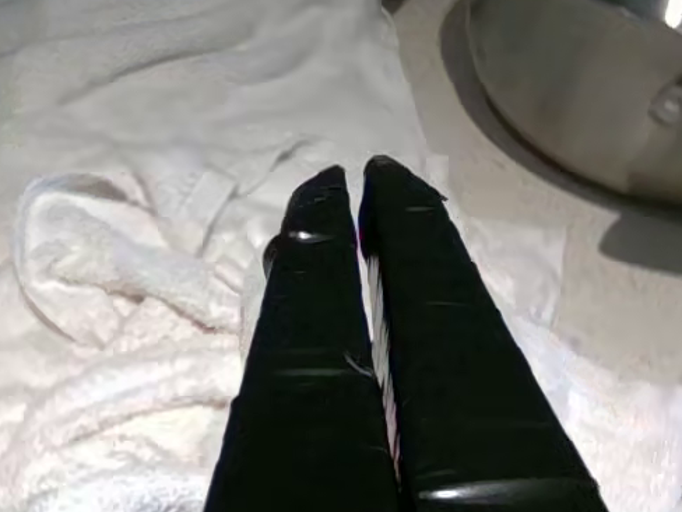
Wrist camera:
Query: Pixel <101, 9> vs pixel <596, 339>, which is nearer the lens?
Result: pixel <596, 339>
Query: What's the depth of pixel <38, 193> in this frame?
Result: around 41.0 cm
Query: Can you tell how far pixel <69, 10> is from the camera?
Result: around 52.1 cm
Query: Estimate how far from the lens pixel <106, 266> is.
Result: around 38.1 cm
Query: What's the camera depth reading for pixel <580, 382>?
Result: around 37.4 cm
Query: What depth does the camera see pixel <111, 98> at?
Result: around 47.0 cm
